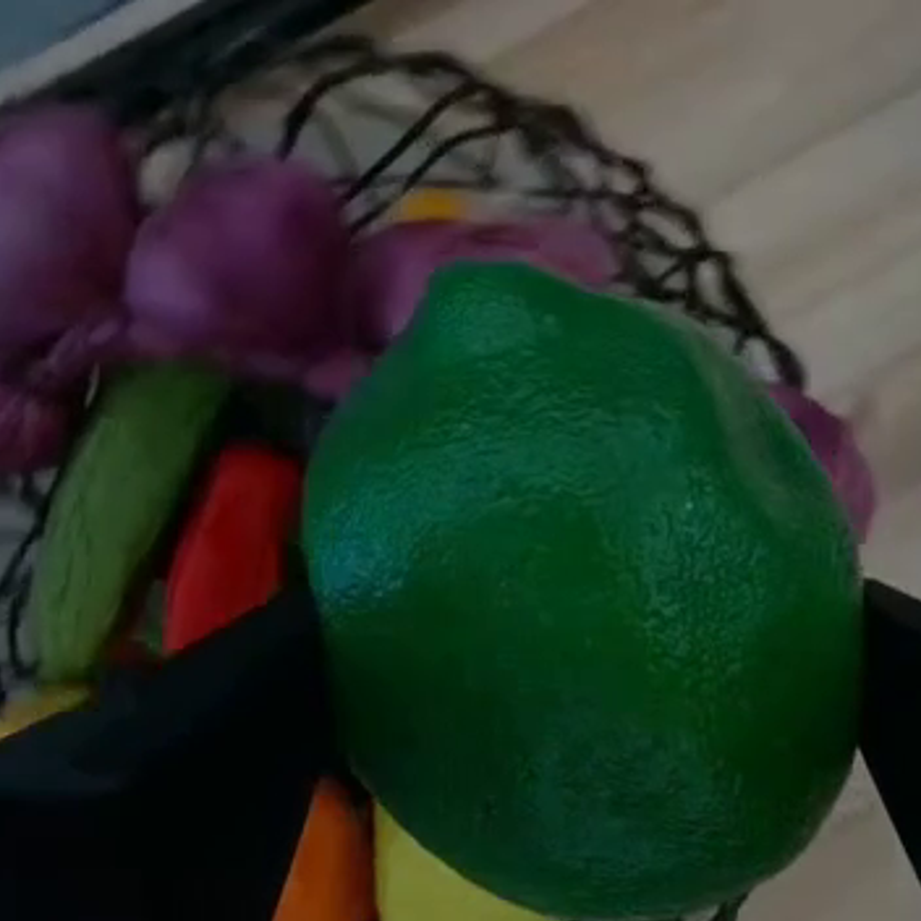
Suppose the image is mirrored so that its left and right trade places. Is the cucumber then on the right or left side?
right
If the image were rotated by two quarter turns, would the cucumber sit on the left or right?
right
